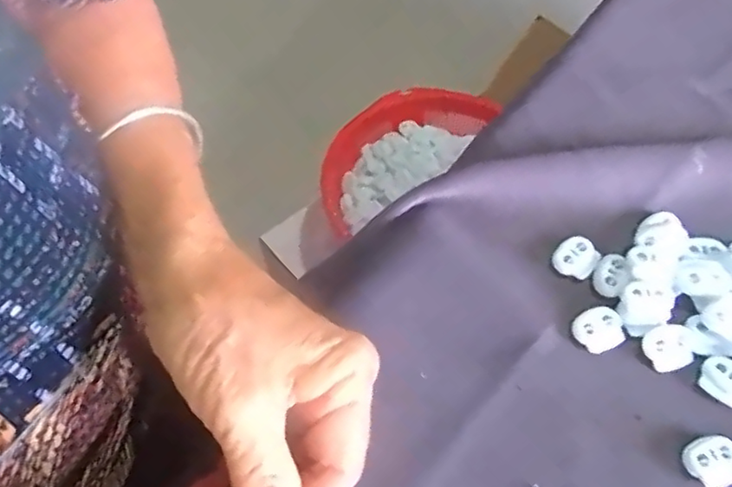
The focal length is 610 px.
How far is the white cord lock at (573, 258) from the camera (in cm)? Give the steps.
Edges: (587, 238), (564, 276)
Actual size ≈ 2.1 cm
Size in pixels = sqrt((587 - 564)^2 + (276 - 238)^2) = 44 px
Depth = focal length * actual size / size in pixels = 610 * 2.1 / 44 = 29.1 cm
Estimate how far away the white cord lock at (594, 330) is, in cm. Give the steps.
Edges: (573, 338), (621, 318)
Actual size ≈ 2.3 cm
Size in pixels = sqrt((621 - 573)^2 + (338 - 318)^2) = 52 px
Depth = focal length * actual size / size in pixels = 610 * 2.3 / 52 = 27.0 cm
